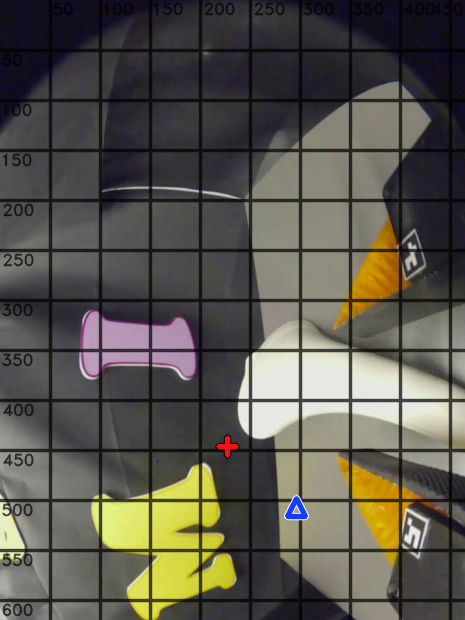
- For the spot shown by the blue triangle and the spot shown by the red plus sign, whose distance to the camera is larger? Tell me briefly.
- Probably the spot shown by the red plus sign.
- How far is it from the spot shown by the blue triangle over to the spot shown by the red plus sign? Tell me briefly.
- ~0.342 m
